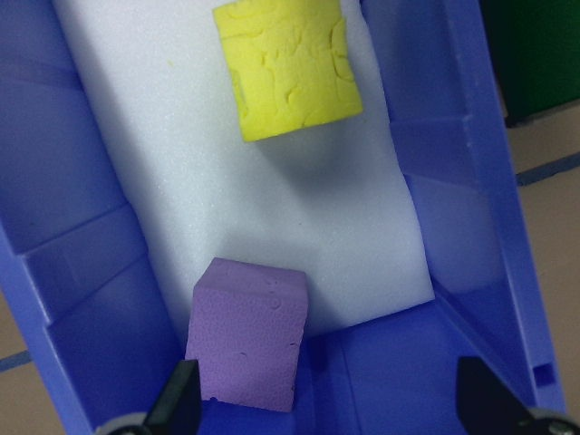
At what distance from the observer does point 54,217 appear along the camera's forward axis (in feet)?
0.61

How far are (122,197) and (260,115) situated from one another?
11.2 cm

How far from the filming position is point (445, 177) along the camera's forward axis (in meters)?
0.19

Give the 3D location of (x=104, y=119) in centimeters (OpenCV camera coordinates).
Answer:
(-11.2, -5.8, 24.8)

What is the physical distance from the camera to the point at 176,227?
0.863ft

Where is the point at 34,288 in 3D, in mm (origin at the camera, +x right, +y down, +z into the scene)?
(-100, 27, 162)

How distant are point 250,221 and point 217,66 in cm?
9.5

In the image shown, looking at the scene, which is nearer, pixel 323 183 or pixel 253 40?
pixel 253 40

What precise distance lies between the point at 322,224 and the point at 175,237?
9.3cm

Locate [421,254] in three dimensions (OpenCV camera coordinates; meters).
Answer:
(0.082, 0.023, 0.269)

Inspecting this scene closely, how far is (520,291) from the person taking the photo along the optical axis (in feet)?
0.54

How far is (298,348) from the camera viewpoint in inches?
8.73

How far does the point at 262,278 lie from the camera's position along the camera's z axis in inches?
9.67

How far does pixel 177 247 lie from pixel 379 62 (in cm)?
16.7

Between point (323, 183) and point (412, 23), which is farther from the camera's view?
point (323, 183)

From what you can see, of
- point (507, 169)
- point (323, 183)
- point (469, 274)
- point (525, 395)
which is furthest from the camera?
point (323, 183)

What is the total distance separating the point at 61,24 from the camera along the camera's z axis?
23.9 centimetres

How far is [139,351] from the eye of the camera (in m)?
0.23

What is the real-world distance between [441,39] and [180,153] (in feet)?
0.52

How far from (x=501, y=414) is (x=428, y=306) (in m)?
0.17

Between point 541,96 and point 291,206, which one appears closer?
point 541,96

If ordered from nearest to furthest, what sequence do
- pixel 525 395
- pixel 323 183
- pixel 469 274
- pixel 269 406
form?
pixel 525 395 < pixel 469 274 < pixel 269 406 < pixel 323 183

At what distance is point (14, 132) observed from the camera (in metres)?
0.18
